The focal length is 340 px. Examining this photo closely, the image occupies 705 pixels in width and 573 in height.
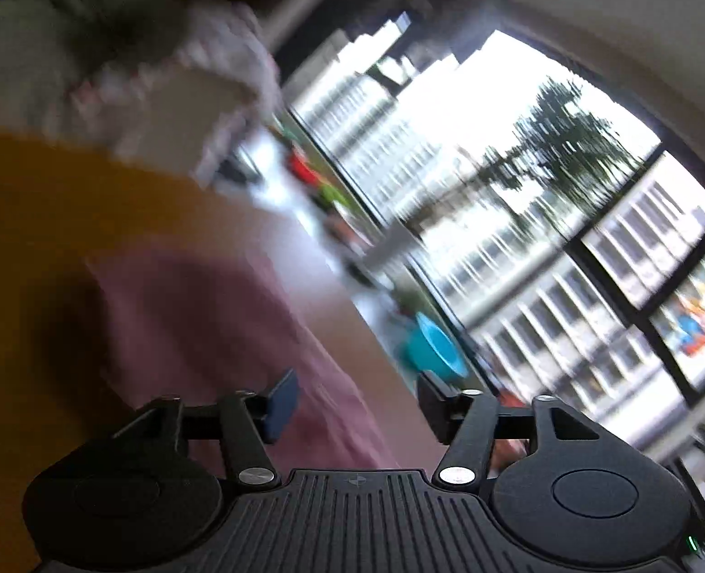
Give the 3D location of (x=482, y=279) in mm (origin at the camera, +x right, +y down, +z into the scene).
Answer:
(867, -48, 2176)

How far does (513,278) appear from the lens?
204.0cm

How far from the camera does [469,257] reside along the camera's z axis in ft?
7.326

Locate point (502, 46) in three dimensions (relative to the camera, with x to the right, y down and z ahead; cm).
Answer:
(117.3, -190.6, 200.1)

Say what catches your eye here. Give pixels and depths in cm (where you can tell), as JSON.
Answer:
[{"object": "turquoise bowl", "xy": [434, 350], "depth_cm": 178.3}, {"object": "large window", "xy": [513, 199]}]

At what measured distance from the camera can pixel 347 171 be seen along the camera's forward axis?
10.068ft

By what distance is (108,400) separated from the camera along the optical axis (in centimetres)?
15.0

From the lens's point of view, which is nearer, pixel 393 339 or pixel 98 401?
pixel 98 401

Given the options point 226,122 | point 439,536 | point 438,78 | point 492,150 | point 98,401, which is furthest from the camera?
point 438,78

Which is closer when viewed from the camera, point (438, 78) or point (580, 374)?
point (580, 374)

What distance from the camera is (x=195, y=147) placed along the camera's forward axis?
31.79 inches

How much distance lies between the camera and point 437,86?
2441mm

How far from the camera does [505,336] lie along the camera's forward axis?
209.5 centimetres

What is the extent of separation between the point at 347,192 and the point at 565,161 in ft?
5.819

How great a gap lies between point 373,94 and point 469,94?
112.9cm

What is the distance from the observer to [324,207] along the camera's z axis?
2644mm

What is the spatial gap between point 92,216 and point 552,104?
246.4 centimetres

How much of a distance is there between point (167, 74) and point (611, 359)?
247.4 cm
